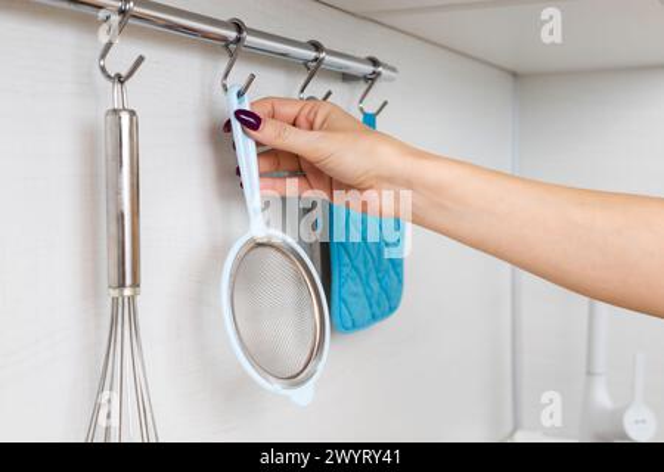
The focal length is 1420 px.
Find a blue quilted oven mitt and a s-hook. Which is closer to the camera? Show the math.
Blue quilted oven mitt: pixel (363, 266), depth ≈ 105.5 cm
S-hook: pixel (235, 56), depth ≈ 87.7 cm
Comparison: 87.7 < 105.5
Closer: s-hook
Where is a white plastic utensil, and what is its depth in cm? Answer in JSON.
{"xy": [272, 292], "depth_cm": 90.7}
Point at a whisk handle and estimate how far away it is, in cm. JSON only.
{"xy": [123, 202], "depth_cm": 78.5}
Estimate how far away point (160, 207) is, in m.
0.876
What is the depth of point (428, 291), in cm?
128.1
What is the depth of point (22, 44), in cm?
77.5
